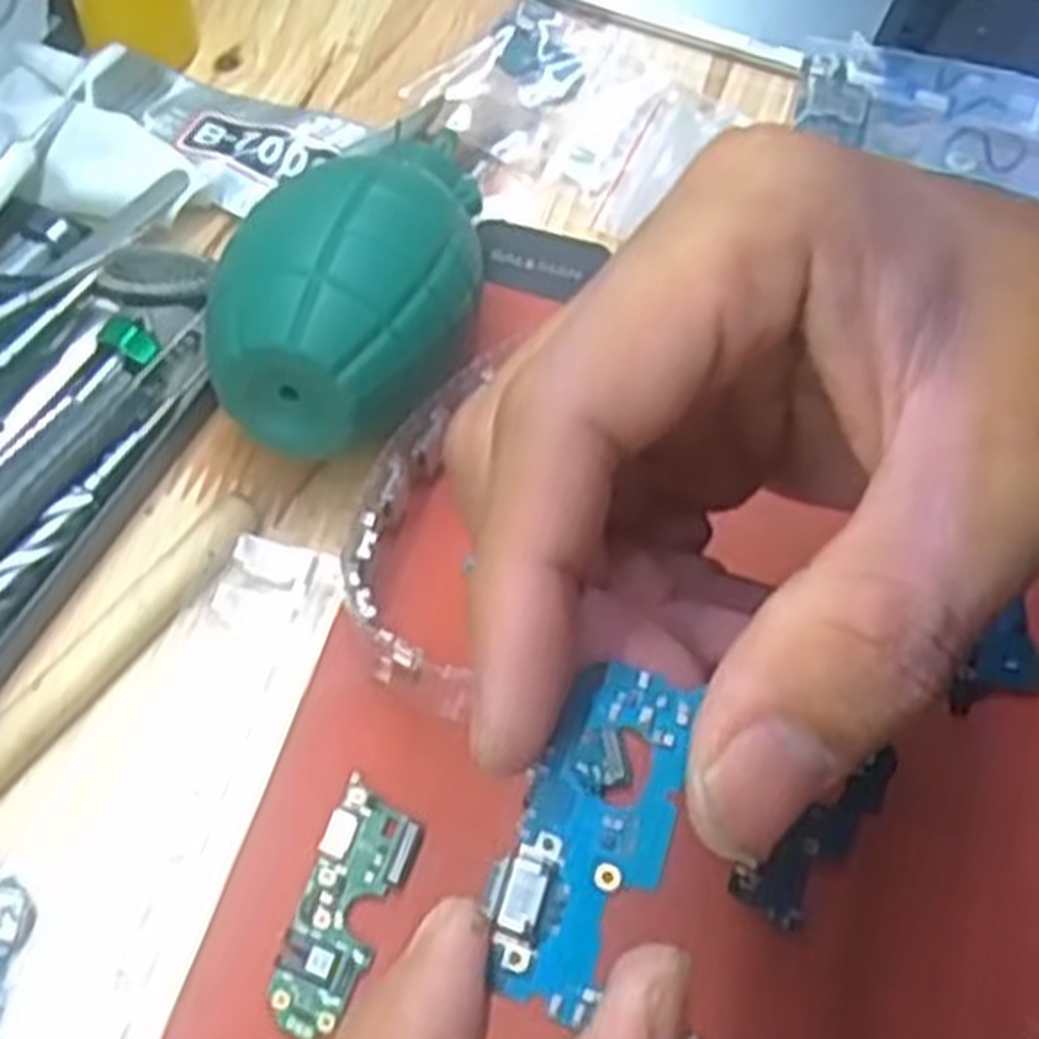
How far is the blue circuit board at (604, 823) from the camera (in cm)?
15.6
